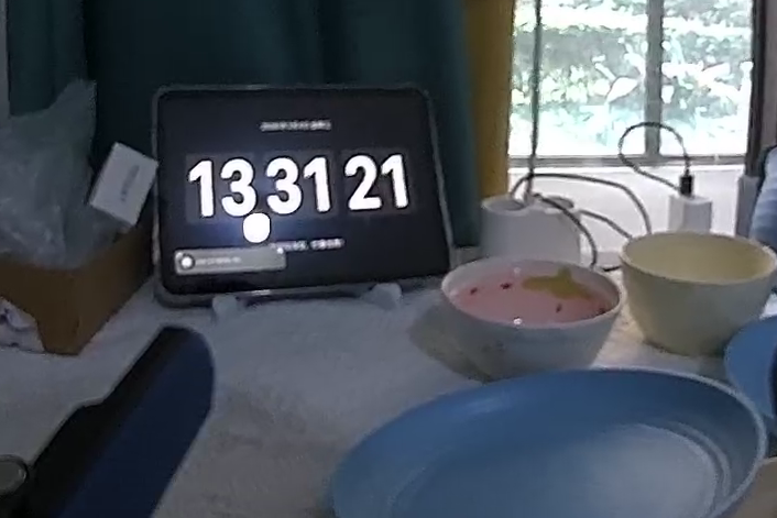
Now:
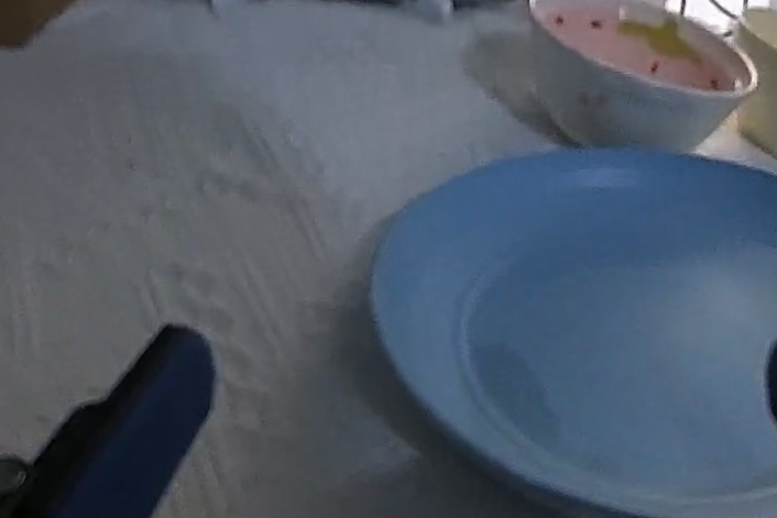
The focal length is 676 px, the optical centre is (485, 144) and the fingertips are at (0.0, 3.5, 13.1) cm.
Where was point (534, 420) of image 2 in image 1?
out of view
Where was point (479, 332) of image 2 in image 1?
[410, 508]
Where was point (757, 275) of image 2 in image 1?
[619, 446]
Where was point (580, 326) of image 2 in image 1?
[484, 500]
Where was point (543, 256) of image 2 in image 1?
[457, 460]
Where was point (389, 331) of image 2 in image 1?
[344, 516]
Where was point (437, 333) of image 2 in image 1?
[379, 513]
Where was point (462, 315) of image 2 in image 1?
[397, 500]
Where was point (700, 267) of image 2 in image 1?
[574, 449]
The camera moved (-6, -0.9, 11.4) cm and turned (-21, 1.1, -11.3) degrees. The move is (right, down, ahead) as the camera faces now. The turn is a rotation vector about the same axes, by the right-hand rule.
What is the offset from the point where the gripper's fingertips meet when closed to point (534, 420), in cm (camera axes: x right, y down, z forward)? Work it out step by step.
Match in image 1: out of view, so can't triangulate
Depth by eye: about 17.8 cm
Right of the camera: about 1.4 cm
Down from the camera: about 7.7 cm
From the fingertips = (right, down, depth) - fingertips = (1.4, 7.7, 17.8) - (0.0, 3.5, 13.1) = (1.4, 4.2, 4.7) cm
Would the fingertips close on that exact spot? no
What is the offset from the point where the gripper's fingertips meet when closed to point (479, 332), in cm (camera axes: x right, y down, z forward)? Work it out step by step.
Match in image 1: (410, 508)
Lens distortion: too large to triangulate
Depth by eye: about 20.1 cm
Right of the camera = (x - centre x) * depth / focal length = (479 - 485) * 20.1 / 676 = -0.2 cm
Down from the camera = (y - centre y) * depth / focal length = (332 - 144) * 20.1 / 676 = 5.6 cm
From the fingertips = (right, down, depth) - fingertips = (-0.2, 5.6, 20.1) - (0.0, 3.5, 13.1) = (-0.2, 2.1, 7.0) cm
Would the fingertips close on that exact spot? no
